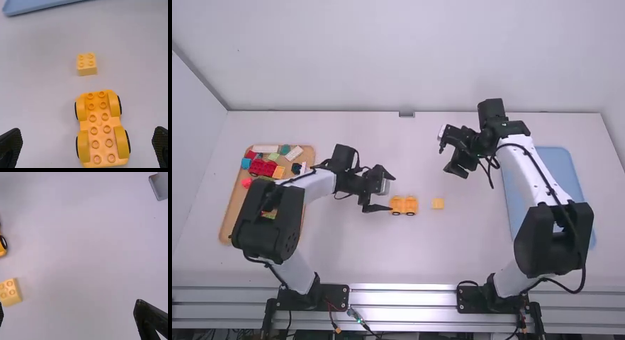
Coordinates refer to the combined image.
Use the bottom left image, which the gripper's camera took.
the block at [9, 292] left/right of gripper ... left
the block at [9, 292] depth (from camera) ... 24.2cm
